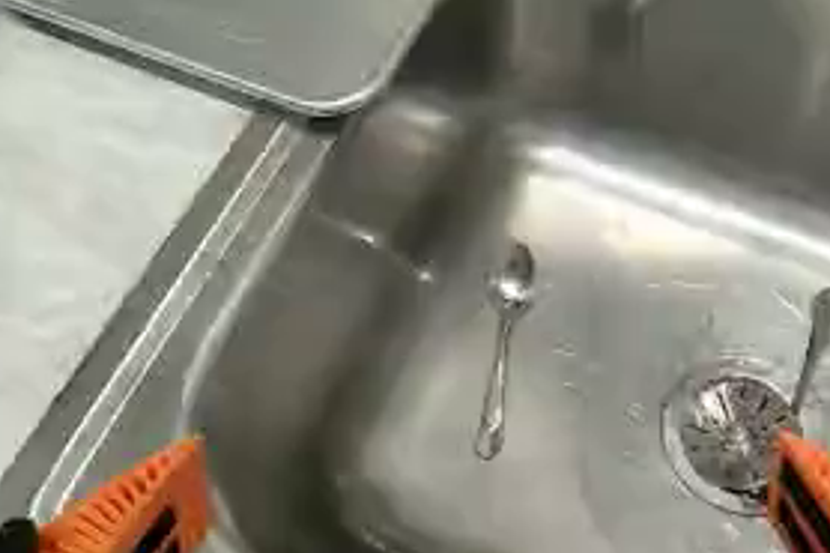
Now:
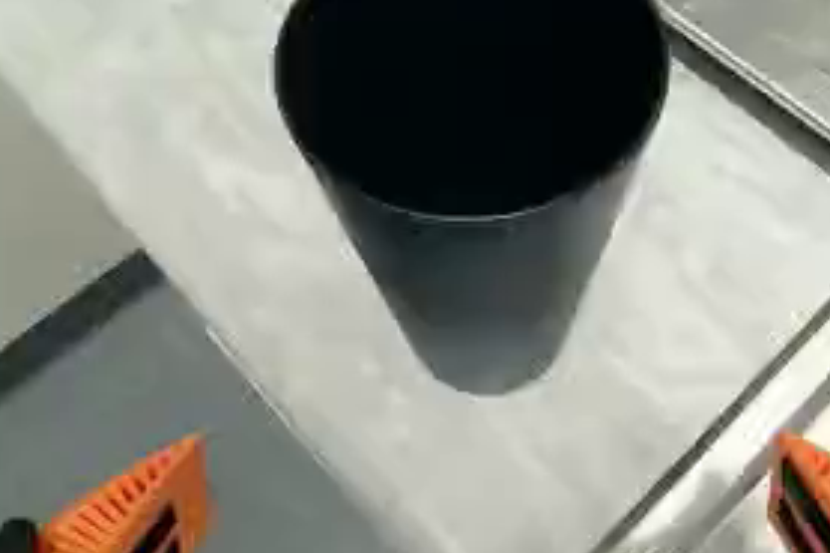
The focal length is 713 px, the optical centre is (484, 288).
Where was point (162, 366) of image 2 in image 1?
out of view
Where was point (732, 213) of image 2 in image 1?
[99, 151]
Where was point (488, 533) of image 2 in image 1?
out of view
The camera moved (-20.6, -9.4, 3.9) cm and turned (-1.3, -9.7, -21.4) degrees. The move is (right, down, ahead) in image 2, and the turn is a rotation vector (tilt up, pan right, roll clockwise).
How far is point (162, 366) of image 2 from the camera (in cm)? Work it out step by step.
Match in image 1: out of view, so can't triangulate
Estimated depth ≈ 111.8 cm
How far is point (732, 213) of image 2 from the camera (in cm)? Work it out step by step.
Match in image 1: (99, 151)
Lens distortion: small
With the camera's turn undone = (99, 151) rotated by (1.3, 9.7, 21.4) degrees = (311, 42)
Parallax in x = 311 − 732 = -421 px
Pixels from centre = 311 − 484 = -173 px
Depth = (focal length × move right − pixels from centre × move ahead) ÷ parallax = (713 × (-20.6) − (-173) × 3.9) ÷ (-421) = (-14687.8 − (-674.7)) ÷ (-421) = -14013.1 ÷ (-421) = 33.3 cm
